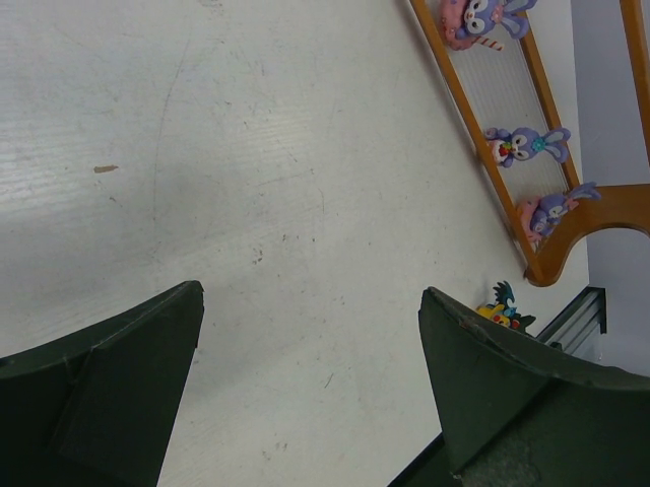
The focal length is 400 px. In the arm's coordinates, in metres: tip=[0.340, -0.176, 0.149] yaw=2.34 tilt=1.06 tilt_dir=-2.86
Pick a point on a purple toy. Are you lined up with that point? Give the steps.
Purple toy: pixel (522, 144)
Spot straight below the gripper: (182, 273)
Gap right in the image ~ 0.353 m
Gap up in the image ~ 0.130 m
Image right, in the arm's axes = (cos(yaw), sin(yaw)) = (cos(2.34), sin(2.34)) = (-0.696, 0.718)
Image up, in the arm's axes = (-sin(yaw), cos(yaw)) = (-0.718, -0.696)
Move = gap right * image right + gap up * image up = 0.353 * (-0.696, 0.718) + 0.130 * (-0.718, -0.696) = (-0.339, 0.163) m
Goal = tip + move = (0.340, -0.176) + (-0.339, 0.163) = (0.001, -0.013) m
Distance to move = sqrt((-0.339)**2 + 0.163**2) = 0.376 m
Lined up (within 0.02 m)? 0.376 >= 0.02, so no
